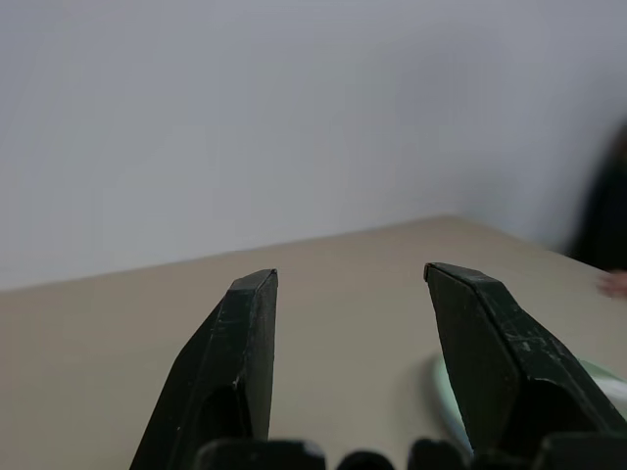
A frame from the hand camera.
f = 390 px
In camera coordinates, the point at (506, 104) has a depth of 845 millimeters.
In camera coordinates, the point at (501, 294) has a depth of 76 millimeters.
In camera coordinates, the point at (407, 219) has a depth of 841 millimeters.
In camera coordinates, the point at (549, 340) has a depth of 66 millimeters.
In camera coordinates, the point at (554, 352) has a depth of 64 millimeters.
